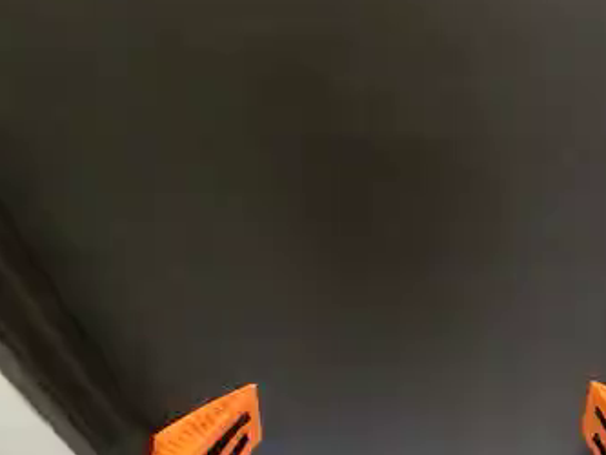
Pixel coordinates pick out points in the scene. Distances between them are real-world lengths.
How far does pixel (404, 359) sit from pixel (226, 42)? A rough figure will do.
Approximately 474 millimetres.
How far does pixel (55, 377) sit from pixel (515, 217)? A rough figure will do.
Approximately 648 millimetres.
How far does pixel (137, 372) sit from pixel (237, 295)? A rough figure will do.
Approximately 254 millimetres.
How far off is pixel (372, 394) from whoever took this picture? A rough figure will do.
Approximately 705 millimetres.
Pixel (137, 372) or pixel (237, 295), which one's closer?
Pixel (237, 295).
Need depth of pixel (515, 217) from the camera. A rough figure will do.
Approximately 493 millimetres.
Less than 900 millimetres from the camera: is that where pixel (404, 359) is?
Yep.
